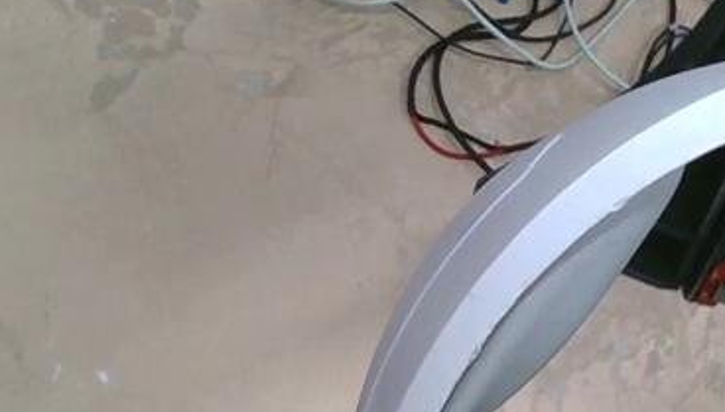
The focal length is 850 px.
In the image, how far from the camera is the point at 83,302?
0.435 metres

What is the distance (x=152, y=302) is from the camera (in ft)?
1.471

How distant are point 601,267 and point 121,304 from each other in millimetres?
359

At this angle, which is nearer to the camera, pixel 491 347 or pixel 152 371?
pixel 491 347

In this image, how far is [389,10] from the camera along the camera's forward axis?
562 mm

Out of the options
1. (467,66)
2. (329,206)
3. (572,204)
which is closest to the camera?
(572,204)

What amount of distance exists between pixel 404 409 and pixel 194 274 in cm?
36.8

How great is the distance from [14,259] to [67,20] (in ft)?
0.429

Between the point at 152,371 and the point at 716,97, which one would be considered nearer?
the point at 716,97

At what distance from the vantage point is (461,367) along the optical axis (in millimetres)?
107

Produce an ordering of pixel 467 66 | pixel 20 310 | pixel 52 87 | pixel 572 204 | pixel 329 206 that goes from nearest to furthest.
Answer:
pixel 572 204 < pixel 20 310 < pixel 52 87 < pixel 329 206 < pixel 467 66

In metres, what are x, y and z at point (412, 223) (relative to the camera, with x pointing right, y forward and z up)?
(0.032, 0.529, -0.012)

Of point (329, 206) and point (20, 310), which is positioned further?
point (329, 206)

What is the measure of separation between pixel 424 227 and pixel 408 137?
0.192 ft

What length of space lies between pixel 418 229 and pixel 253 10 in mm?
162

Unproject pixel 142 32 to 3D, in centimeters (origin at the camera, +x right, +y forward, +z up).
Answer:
(-11.8, 48.7, 9.3)

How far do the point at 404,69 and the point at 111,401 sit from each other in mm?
272

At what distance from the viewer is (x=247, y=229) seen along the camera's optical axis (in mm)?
482

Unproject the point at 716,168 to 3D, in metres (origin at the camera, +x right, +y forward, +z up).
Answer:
(0.120, 0.281, 0.013)

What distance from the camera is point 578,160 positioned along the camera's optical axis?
0.111m

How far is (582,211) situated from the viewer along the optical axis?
0.109 m

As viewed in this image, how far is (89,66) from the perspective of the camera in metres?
0.469

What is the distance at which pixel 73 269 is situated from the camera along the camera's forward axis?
1.433ft
